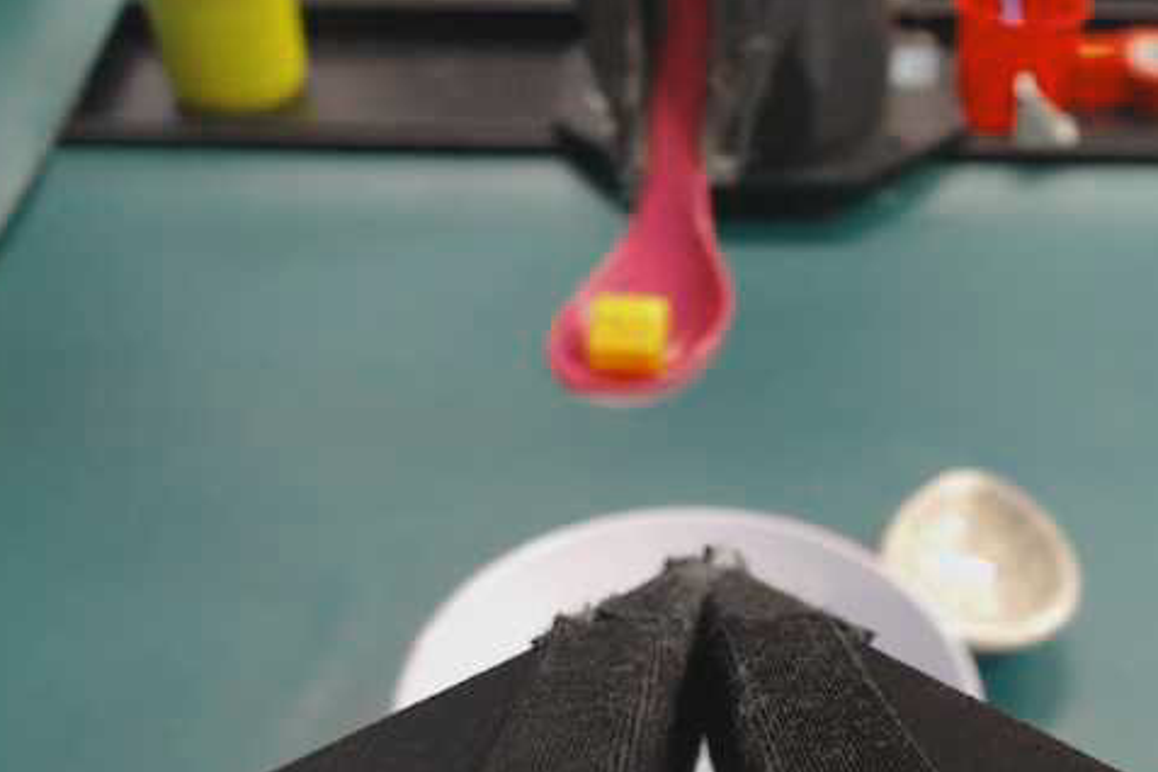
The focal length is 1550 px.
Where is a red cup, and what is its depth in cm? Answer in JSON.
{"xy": [1018, 52], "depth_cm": 78.8}
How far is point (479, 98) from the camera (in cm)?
83.4
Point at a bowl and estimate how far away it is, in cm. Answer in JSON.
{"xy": [501, 617], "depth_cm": 46.7}
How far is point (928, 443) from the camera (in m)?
0.59
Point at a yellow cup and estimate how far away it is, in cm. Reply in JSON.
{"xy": [226, 42], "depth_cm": 78.9}
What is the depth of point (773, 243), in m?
0.71
